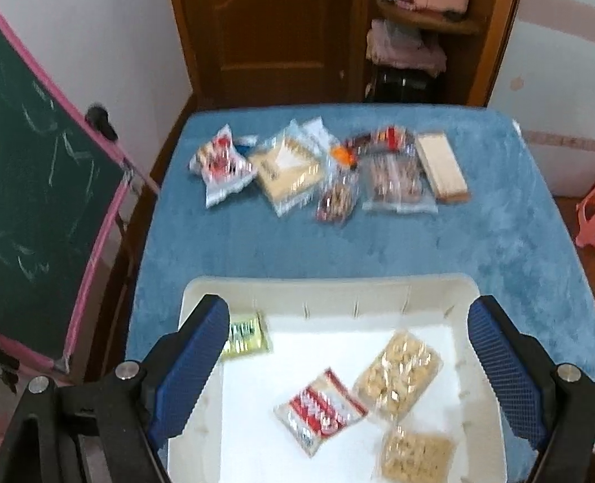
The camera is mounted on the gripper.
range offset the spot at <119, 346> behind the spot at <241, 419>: 73.0 cm.
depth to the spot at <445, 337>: 38.9 cm.
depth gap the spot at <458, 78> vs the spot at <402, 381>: 64.5 cm.
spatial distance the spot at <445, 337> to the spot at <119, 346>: 111.4 cm.
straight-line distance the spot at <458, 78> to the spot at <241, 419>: 115.2 cm.
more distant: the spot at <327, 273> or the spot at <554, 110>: The spot at <554, 110>.
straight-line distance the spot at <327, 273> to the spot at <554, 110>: 107.6 cm.
